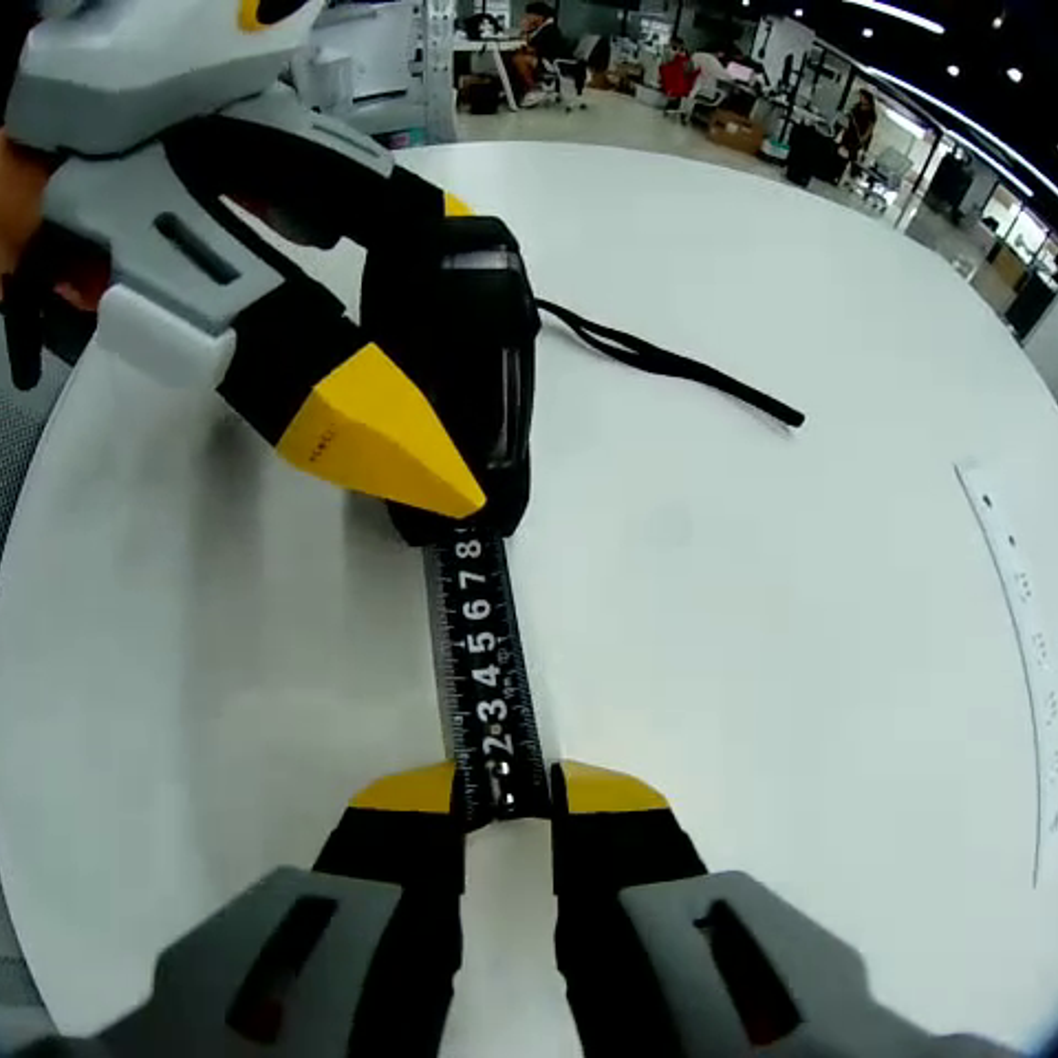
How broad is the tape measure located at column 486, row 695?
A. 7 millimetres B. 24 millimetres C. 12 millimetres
B
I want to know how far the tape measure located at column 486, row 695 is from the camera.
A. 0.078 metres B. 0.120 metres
B
